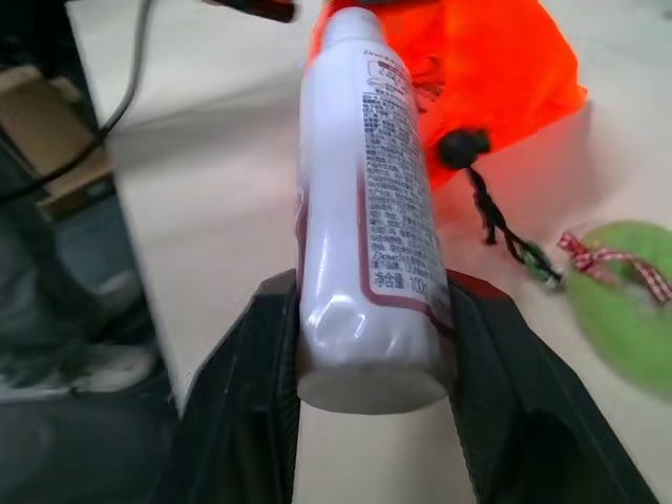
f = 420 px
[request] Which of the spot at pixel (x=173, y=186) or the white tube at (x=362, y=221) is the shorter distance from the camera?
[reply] the white tube at (x=362, y=221)
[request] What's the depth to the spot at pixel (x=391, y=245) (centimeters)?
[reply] 7.6 centimeters
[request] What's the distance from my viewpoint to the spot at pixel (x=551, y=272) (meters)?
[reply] 0.170 meters
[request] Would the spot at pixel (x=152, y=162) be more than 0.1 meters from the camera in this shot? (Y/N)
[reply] Y
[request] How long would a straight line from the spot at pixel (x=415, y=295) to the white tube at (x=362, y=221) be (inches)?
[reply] 0.7 inches
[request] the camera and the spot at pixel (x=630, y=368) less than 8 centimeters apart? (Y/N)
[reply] N
